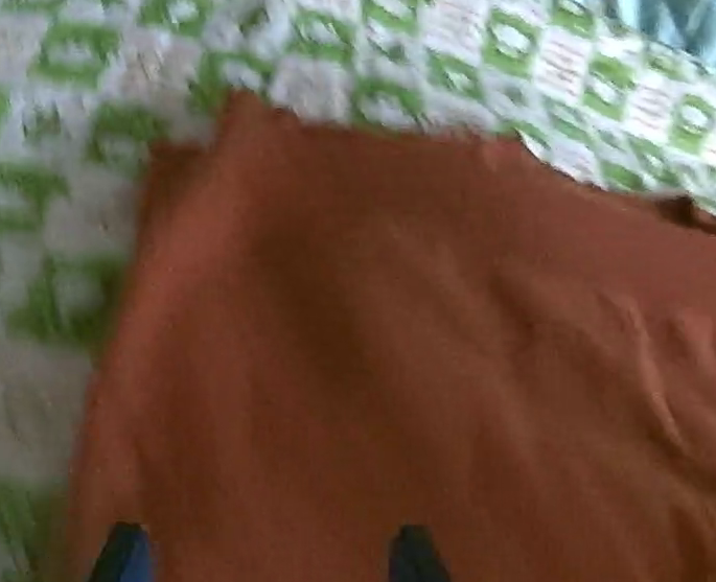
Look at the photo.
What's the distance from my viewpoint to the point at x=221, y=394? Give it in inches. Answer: 7.2 in
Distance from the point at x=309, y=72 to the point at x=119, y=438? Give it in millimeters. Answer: 222 mm
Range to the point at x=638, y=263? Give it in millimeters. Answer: 313 mm
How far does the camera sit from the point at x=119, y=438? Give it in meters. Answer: 0.166 m
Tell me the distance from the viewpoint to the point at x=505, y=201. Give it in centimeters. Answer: 30.6 cm
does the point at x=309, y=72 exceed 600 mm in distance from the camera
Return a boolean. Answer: false
